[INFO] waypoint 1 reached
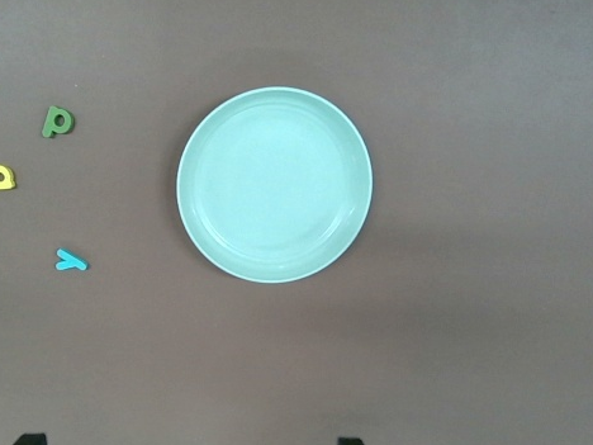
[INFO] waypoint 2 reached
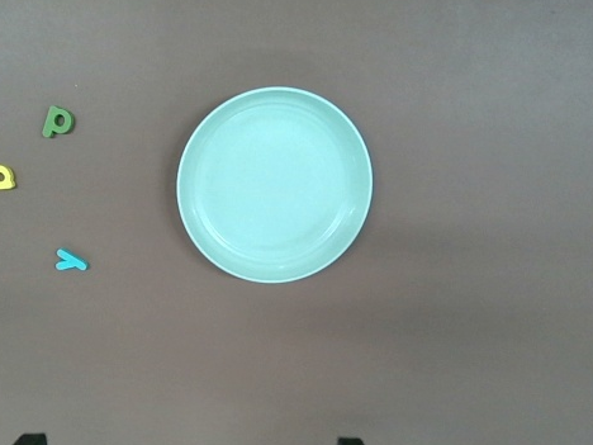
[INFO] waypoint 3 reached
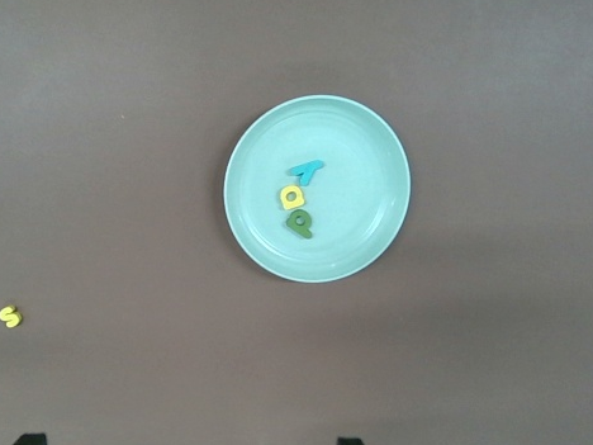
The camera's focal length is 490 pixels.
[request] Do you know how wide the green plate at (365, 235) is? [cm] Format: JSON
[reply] {"estimate_cm": 19.9}
